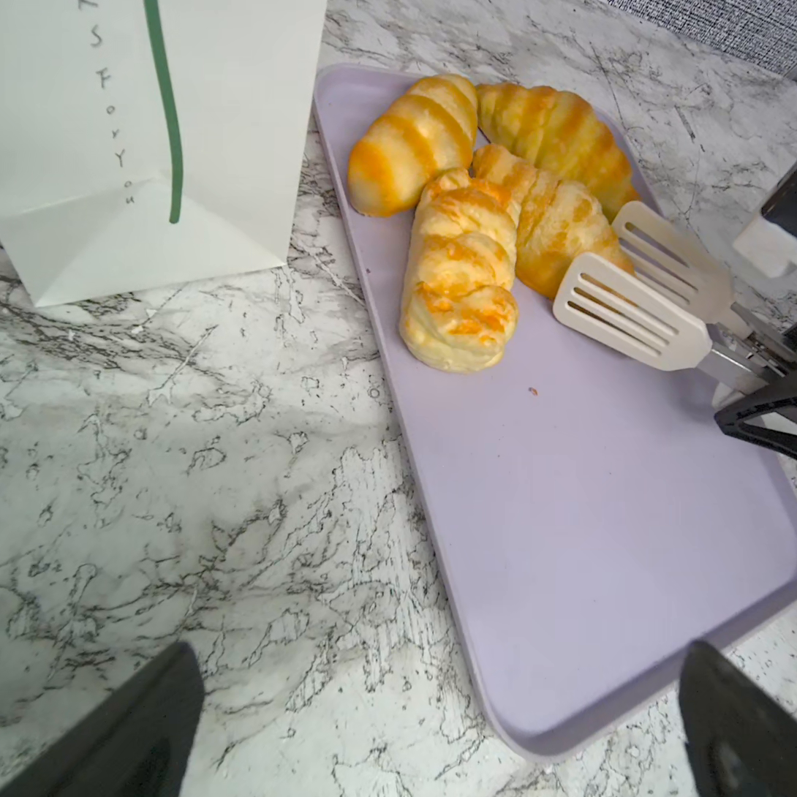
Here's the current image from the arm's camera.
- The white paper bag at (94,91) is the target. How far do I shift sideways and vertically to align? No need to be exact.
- 10 cm left, 10 cm up
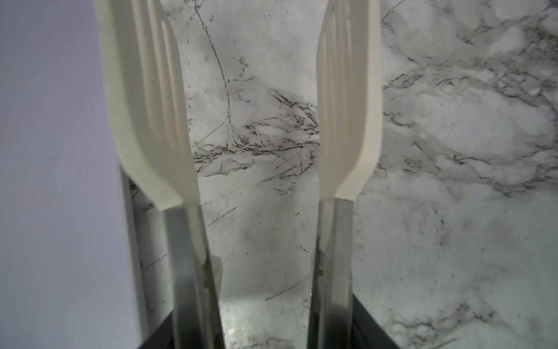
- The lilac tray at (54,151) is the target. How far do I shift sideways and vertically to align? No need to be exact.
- 13 cm left, 4 cm up
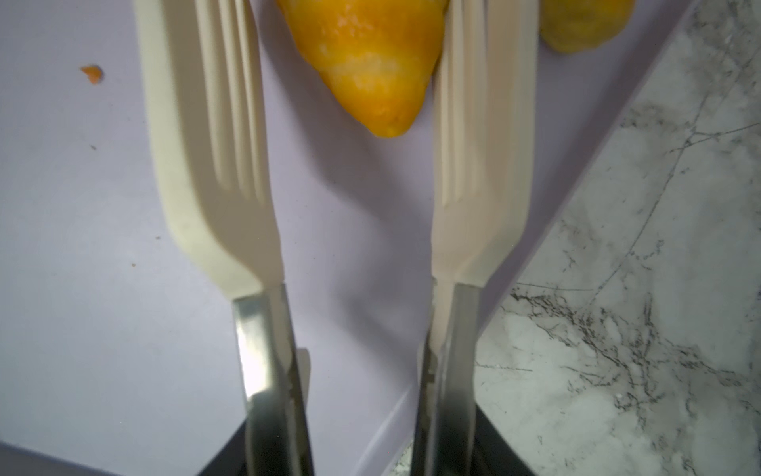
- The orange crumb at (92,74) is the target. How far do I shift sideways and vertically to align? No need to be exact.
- 9 cm left, 9 cm up
